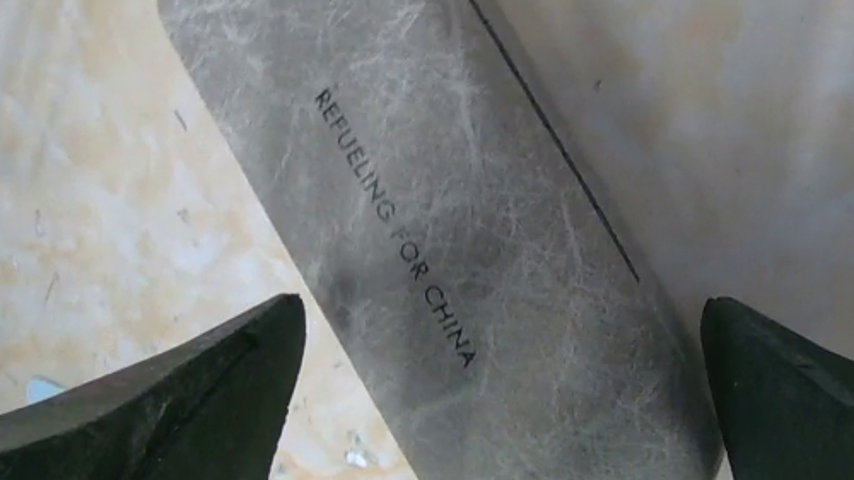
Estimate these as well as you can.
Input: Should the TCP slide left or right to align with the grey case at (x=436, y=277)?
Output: Left
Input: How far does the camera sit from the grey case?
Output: About 13.8cm
